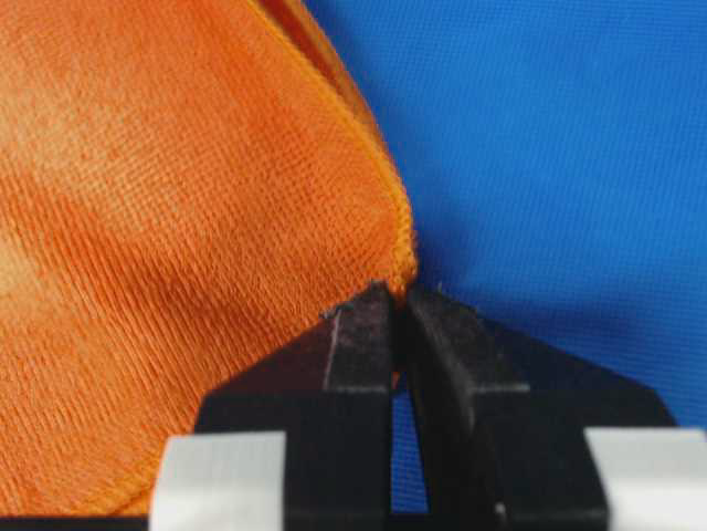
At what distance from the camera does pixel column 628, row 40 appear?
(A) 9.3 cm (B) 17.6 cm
B
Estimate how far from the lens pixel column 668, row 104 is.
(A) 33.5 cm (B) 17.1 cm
B
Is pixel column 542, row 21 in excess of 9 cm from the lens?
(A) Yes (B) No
A
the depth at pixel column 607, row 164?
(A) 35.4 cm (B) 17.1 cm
B
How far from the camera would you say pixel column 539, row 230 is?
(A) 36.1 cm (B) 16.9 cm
B
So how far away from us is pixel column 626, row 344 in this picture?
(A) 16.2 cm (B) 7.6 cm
A
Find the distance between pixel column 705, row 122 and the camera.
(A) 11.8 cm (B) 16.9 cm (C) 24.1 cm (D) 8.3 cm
B
